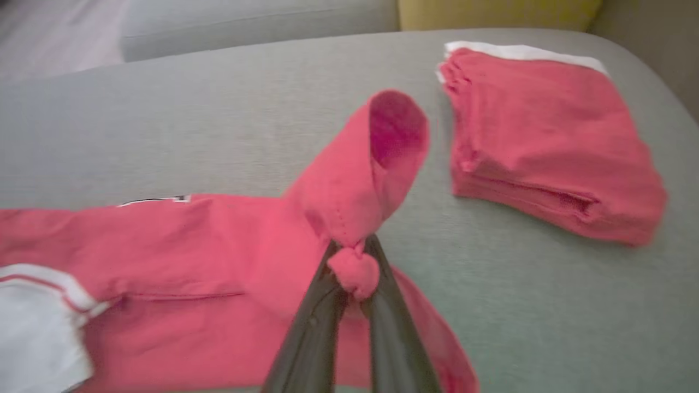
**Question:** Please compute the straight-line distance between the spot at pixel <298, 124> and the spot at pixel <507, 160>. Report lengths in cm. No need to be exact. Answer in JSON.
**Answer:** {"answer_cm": 18}

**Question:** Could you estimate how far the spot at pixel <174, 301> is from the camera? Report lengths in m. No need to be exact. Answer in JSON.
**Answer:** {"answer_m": 0.19}

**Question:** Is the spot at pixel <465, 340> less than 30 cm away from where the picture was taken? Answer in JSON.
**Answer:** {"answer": true}

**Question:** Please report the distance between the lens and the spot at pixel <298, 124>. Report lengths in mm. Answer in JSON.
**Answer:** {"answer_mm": 261}

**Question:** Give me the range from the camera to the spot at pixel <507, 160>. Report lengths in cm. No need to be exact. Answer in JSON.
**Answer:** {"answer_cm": 18}

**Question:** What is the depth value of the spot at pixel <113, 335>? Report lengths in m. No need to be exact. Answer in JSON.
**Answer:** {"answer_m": 0.18}

